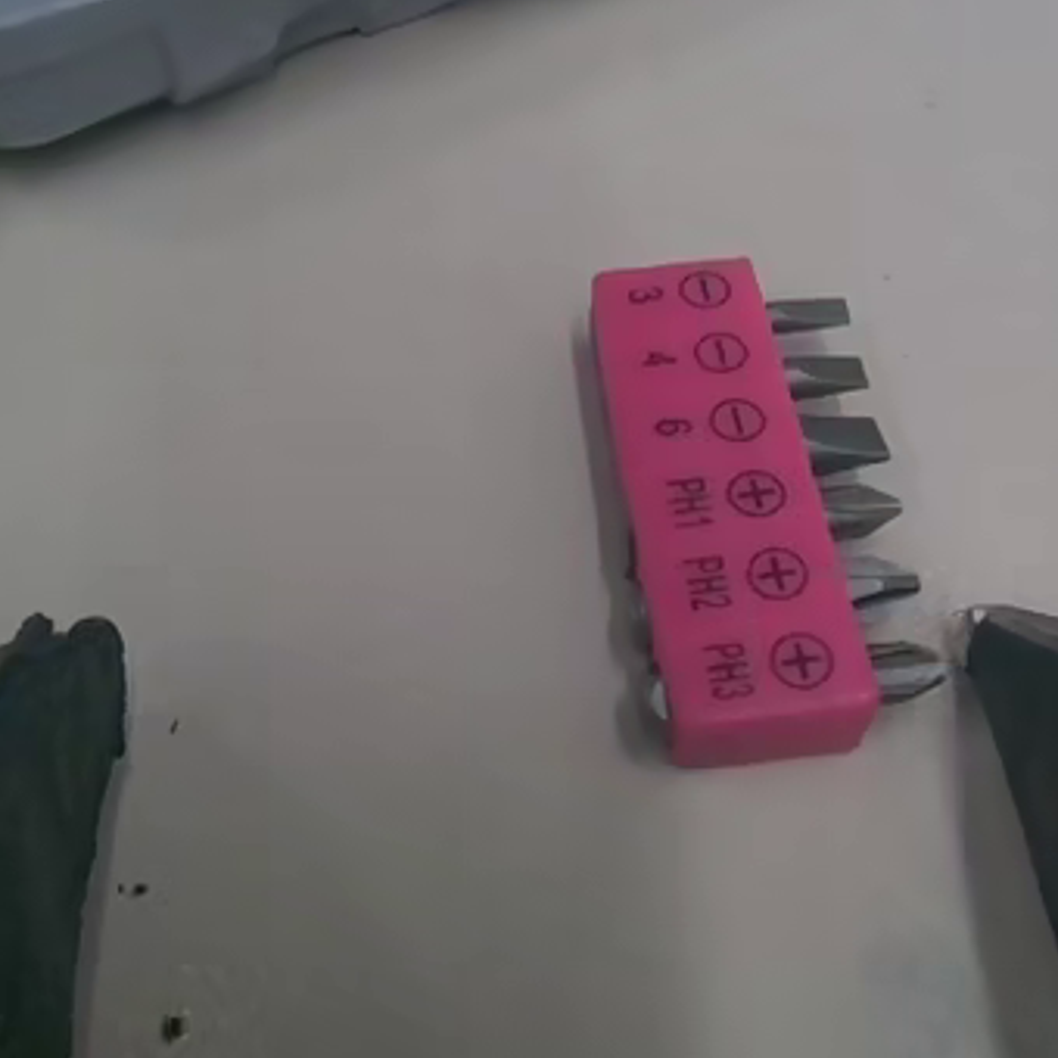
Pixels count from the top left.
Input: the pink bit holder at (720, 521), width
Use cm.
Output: ~1.6 cm
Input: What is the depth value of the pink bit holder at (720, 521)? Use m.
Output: ~0.100 m
